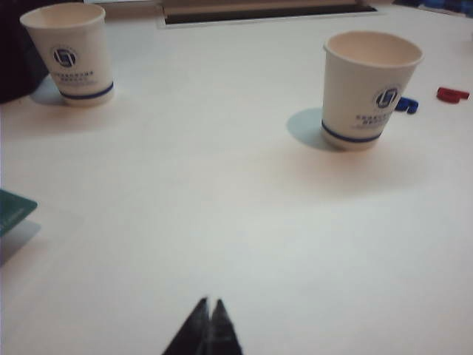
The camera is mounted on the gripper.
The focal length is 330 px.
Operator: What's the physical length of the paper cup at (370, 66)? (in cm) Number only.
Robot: 9.8
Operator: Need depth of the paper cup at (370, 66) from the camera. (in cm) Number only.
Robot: 24.1
